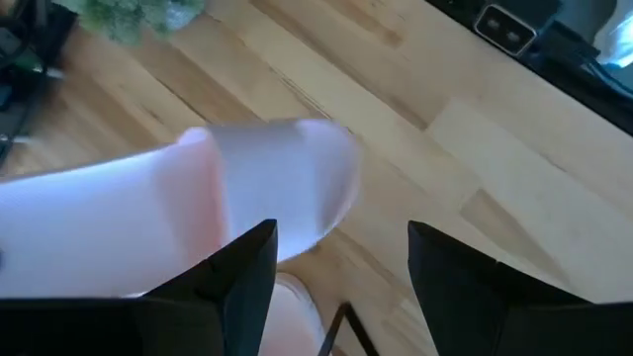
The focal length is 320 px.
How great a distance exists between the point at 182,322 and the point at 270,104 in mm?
307

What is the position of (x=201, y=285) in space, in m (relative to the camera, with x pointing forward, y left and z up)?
(0.062, 0.023, -0.020)

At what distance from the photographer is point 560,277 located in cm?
26.3

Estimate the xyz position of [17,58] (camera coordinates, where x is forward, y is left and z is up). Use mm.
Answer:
(387, 366, 148)

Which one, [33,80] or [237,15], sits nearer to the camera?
[237,15]

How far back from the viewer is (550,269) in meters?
0.265

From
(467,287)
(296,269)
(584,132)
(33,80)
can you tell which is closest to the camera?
(467,287)

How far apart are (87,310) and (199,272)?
0.034 metres

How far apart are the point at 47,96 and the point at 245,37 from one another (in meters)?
0.296

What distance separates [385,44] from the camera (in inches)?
11.70

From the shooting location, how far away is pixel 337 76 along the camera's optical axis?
0.312 meters

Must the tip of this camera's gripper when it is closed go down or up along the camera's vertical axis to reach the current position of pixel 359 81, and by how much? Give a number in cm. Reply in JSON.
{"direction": "up", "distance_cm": 11.4}

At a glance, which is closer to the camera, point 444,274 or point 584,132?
point 444,274

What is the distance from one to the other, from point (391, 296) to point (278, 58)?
0.260 metres

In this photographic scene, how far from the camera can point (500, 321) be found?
0.201 feet

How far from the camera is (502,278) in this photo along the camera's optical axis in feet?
0.218

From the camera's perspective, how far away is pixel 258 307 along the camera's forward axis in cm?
8.1

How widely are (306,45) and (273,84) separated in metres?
0.050

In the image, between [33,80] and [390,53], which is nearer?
[390,53]

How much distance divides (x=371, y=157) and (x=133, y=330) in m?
0.282

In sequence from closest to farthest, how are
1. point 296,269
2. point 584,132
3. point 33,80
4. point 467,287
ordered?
point 467,287, point 584,132, point 296,269, point 33,80

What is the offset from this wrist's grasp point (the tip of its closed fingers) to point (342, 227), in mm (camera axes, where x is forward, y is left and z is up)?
(206, -14, -27)

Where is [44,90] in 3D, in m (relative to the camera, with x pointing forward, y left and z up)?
(0.417, 0.360, 0.119)

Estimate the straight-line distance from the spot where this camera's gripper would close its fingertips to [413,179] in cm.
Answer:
20.2

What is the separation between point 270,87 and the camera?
1.089 feet

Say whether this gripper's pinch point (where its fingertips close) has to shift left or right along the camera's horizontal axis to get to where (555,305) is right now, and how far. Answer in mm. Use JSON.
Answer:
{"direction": "right", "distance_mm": 31}

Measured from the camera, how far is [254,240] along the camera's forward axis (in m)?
0.086
